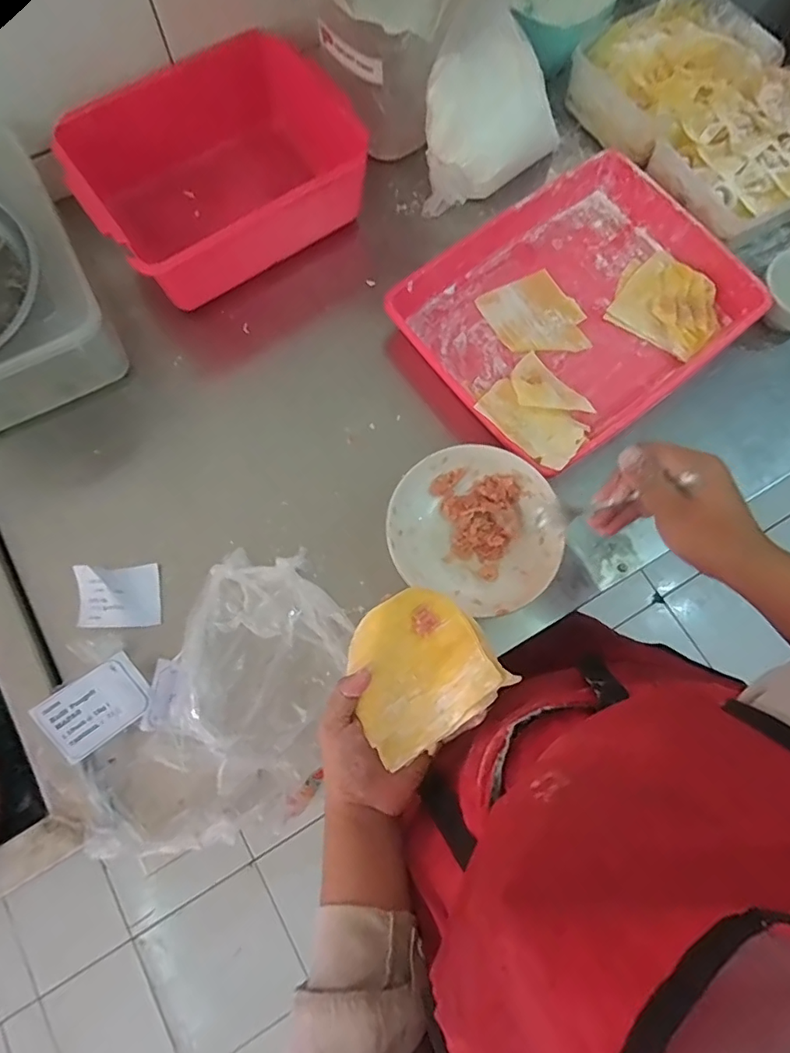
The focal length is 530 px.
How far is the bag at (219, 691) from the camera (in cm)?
48.3
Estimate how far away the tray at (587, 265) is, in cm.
60.9
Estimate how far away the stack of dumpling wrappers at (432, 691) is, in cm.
43.2
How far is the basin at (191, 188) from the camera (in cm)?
61.4
